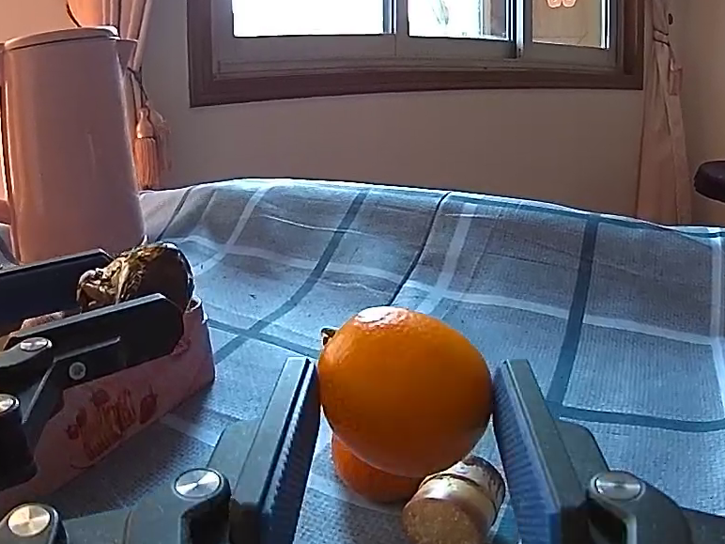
Q: To be centred horizontally in the shot, must the pink kettle move to the right or to the left?
A: Right.
Q: In this wrist-camera shot, is the big orange at [403, 384] to the right or the left of the pink kettle?
A: Right.
Q: Considering only the image's vertical axis, to reach the pink kettle, which way does the big orange at [403, 384] need to move?
A: Up.
Q: Does the big orange at [403, 384] span more than 2cm in width? Return a boolean.
A: True
Q: Relative to the camera, is the big orange at [403, 384] closer or farther than the pink kettle?
A: Closer.
